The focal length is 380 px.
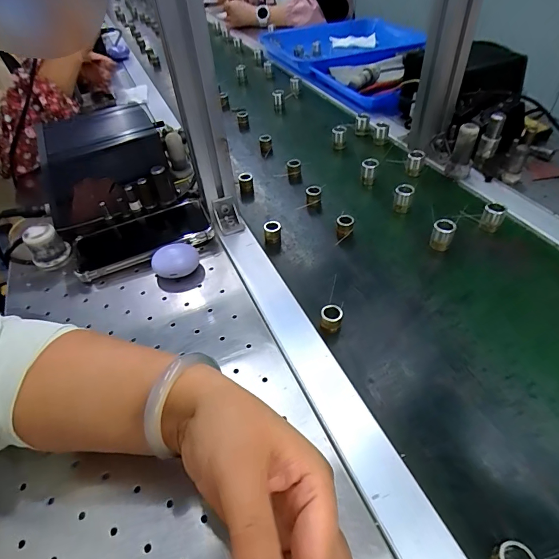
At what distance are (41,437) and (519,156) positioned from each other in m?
0.59

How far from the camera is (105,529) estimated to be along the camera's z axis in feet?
0.87

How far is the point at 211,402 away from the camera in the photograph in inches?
8.93

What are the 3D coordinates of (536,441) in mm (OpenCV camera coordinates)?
(198, 125, 294)

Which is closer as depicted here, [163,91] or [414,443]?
[414,443]

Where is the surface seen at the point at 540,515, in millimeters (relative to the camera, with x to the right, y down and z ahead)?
(177, 160, 258)

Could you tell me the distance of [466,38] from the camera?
19.08 inches

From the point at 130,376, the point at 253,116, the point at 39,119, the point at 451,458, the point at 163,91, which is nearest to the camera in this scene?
the point at 130,376

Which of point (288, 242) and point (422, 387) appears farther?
point (288, 242)

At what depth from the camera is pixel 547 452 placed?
0.942 feet

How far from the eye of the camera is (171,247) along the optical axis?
0.45m

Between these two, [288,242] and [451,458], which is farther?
[288,242]

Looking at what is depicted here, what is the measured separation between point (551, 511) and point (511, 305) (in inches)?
7.63

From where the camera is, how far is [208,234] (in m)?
0.47

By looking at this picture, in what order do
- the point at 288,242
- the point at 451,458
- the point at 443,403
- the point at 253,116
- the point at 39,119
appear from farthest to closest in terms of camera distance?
the point at 253,116, the point at 39,119, the point at 288,242, the point at 443,403, the point at 451,458

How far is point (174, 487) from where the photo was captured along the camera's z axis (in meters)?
0.28

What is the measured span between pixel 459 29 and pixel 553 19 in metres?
1.70

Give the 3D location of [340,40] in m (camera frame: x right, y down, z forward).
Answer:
(0.147, -0.576, 0.918)

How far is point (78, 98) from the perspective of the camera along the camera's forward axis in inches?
30.50

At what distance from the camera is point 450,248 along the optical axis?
46.4 centimetres

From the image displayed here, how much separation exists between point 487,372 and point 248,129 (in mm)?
553

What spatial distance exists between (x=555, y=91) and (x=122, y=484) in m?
2.40

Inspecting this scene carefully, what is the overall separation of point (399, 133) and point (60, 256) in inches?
21.05
